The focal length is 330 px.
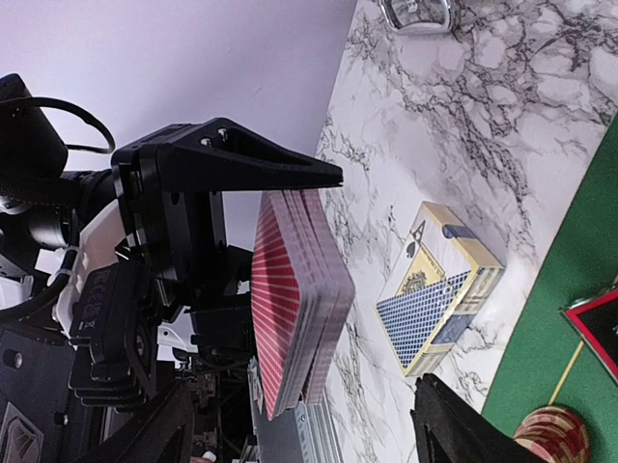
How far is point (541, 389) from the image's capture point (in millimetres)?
110

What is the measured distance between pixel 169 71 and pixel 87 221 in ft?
1.191

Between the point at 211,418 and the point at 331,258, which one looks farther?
the point at 211,418

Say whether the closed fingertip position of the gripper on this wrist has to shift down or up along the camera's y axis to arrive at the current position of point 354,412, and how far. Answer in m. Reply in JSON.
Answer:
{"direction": "down", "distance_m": 0.122}

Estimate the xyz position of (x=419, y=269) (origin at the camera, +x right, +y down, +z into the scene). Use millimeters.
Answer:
(70, 24, 189)

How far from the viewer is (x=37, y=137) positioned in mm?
129

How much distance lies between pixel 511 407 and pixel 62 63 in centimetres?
63.2

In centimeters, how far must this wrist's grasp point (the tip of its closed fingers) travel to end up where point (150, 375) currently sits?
5.4

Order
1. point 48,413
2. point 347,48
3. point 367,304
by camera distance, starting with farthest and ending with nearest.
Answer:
1. point 48,413
2. point 347,48
3. point 367,304

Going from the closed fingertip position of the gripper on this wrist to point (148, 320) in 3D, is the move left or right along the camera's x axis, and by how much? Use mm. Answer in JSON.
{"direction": "left", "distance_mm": 58}

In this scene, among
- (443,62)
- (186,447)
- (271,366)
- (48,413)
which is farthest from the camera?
(48,413)

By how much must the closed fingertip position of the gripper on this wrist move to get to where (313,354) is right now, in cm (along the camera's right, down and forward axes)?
(0.3, -1.3, 0.5)

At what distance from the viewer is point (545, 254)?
0.124m

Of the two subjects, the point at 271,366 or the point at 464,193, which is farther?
the point at 464,193

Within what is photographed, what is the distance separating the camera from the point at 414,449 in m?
0.186

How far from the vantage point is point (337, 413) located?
0.315 meters

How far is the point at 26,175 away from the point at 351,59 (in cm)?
37.8

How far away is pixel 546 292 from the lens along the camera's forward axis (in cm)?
11.9

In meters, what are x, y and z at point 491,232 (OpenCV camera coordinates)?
(0.103, 0.002, 0.159)

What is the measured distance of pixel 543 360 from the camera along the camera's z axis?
0.371 ft

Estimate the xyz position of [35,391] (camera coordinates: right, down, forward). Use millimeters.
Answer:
(-2892, 1764, 2507)

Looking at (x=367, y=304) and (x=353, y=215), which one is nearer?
(x=367, y=304)

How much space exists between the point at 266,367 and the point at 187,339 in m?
0.325

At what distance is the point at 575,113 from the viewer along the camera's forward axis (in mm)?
108

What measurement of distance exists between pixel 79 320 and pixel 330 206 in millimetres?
346

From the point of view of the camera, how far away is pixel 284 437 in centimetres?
49.2

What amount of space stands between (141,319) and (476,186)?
7.12 inches
